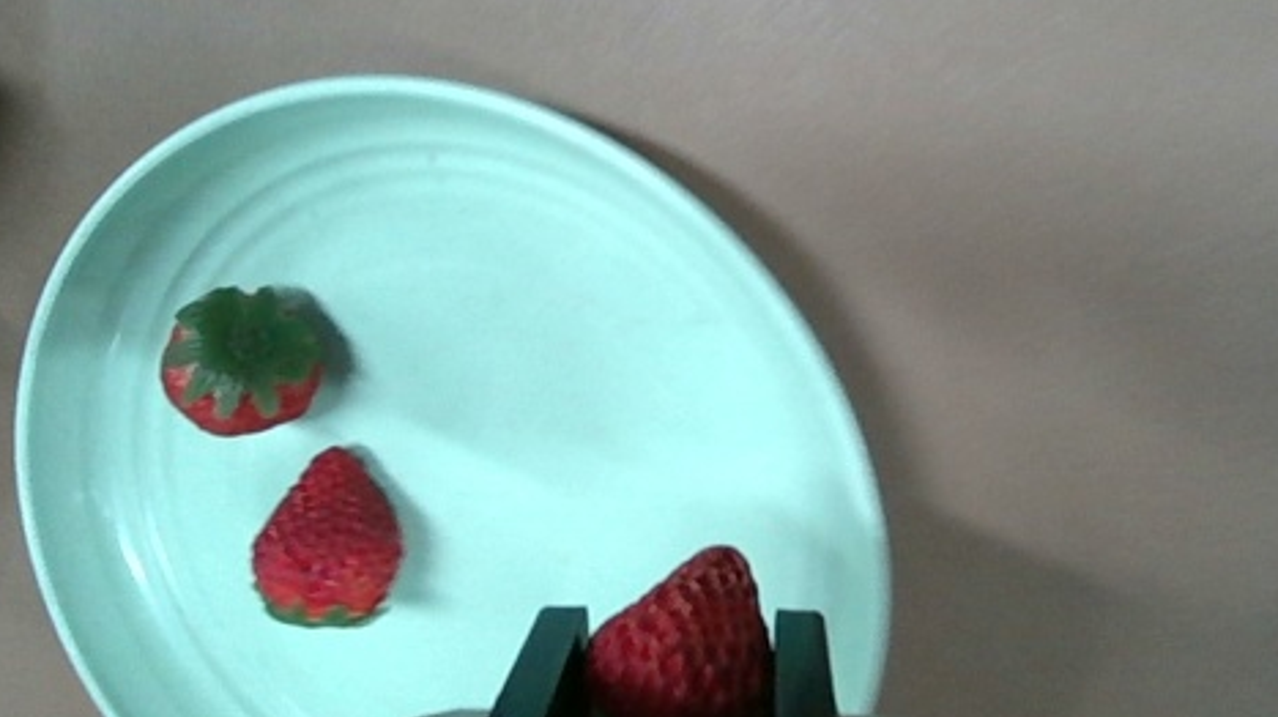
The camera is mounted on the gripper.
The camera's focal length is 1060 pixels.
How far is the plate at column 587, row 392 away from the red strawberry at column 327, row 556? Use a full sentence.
The plate at column 587, row 392 and the red strawberry at column 327, row 556 sit about 6.6 cm from each other.

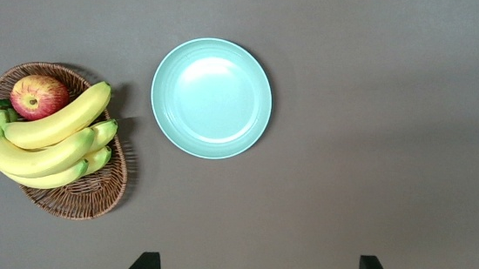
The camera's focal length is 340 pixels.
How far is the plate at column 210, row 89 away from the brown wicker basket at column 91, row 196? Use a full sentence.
The plate at column 210, row 89 and the brown wicker basket at column 91, row 196 sit about 30.3 cm from each other.

